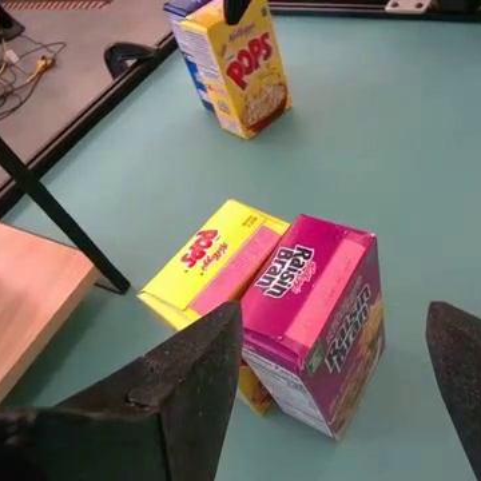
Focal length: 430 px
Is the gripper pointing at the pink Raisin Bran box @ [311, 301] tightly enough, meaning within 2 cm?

Nope

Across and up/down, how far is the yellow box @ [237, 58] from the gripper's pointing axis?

To center the yellow box @ [237, 58] on the tool axis, the gripper moves 6.6 cm to the left and 8.1 cm up.

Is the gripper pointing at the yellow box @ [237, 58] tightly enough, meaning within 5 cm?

Nope

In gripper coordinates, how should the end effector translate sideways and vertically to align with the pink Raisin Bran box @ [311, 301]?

You'd move 0.4 cm to the left and 3.0 cm down.

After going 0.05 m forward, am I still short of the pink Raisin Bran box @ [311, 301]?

Yep

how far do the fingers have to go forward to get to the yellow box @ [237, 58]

I'd say 33.5 cm.

